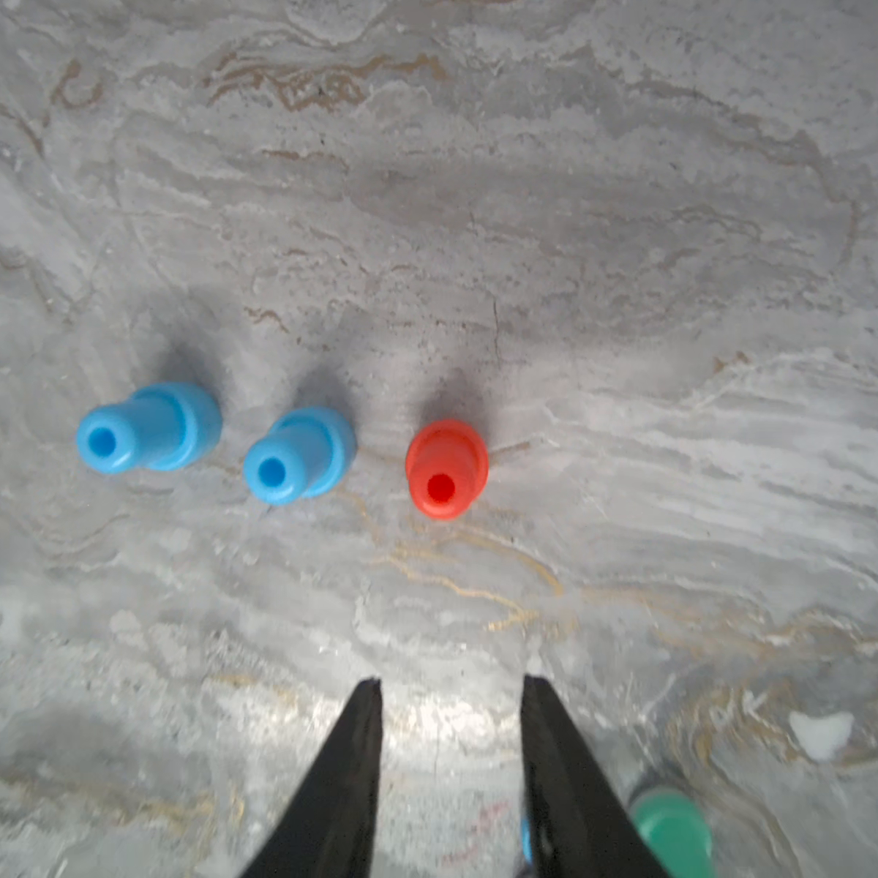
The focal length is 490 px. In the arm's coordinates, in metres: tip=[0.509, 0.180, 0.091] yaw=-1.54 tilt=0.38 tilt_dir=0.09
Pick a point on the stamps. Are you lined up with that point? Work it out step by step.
Stamps: at (447, 469)
Going straight down, the gripper lands at: (464, 564)
Error right in the image ≈ -0.005 m
Error up in the image ≈ 0.038 m
Image right, in the arm's axes = (cos(yaw), sin(yaw)) = (cos(-1.54), sin(-1.54)) = (0.031, -1.000)
Image up, in the arm's axes = (-sin(yaw), cos(yaw)) = (1.000, 0.031)
Move = error right × image right + error up × image up = -0.005 × (0.031, -1.000) + 0.038 × (1.000, 0.031) = (0.038, 0.006) m
Target = tip + move = (0.509, 0.180) + (0.038, 0.006) = (0.547, 0.186) m
Distance to move = √(0.038² + 0.006²) = 0.038 m
Lined up (within 0.02 m)? 0.038 ≥ 0.02, so no
